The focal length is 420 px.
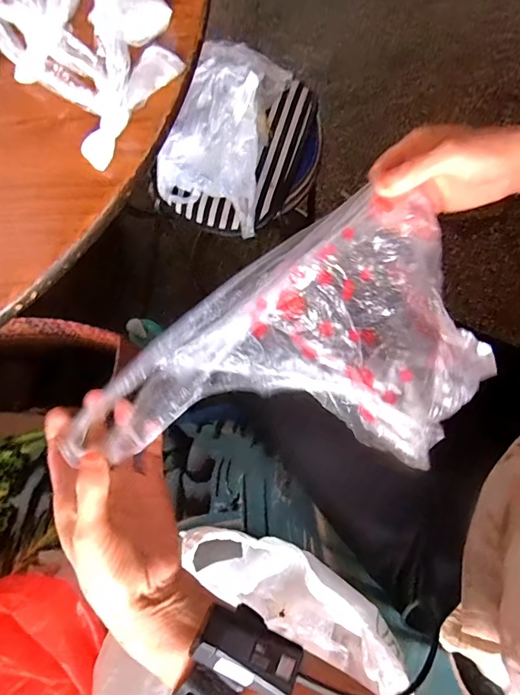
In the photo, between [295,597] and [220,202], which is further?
[220,202]

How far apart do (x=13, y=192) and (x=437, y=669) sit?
69.0 cm

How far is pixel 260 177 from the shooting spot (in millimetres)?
688

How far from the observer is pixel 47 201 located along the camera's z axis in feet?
1.219

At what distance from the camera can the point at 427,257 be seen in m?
0.354

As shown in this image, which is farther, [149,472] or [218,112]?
[218,112]

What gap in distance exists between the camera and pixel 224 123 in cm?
63.4

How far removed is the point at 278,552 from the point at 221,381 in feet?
0.765

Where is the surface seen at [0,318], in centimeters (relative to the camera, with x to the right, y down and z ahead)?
(-20.1, -2.1, 35.6)

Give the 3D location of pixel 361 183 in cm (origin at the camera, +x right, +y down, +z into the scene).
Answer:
(28.7, -45.1, 119.4)

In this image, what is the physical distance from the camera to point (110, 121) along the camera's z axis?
0.365 metres

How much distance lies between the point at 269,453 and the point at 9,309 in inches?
14.10

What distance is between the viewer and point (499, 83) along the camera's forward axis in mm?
1313

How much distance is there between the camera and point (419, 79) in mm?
1320

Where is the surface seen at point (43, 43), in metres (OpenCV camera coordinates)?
(-0.153, -0.216, 0.337)

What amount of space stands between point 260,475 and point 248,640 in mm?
316

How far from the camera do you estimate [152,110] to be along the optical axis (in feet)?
1.256

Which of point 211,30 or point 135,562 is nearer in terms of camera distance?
point 135,562

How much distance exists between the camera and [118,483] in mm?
345

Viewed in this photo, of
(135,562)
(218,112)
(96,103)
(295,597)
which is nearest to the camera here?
(135,562)

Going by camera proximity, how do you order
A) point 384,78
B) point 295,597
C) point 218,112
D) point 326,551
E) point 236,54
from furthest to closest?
point 384,78
point 236,54
point 218,112
point 326,551
point 295,597

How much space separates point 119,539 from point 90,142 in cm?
30.6

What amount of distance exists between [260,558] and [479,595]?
0.219 m
